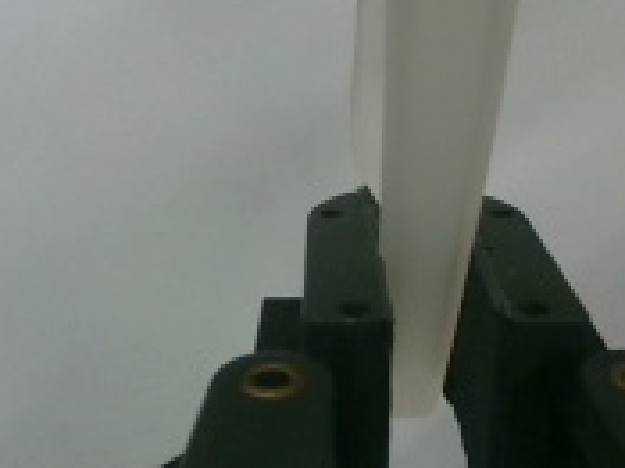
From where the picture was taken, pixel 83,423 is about 18.2 cm away.
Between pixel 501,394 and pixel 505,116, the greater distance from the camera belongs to pixel 505,116.
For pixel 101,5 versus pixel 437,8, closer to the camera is pixel 437,8.
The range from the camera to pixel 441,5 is 6.5 cm.
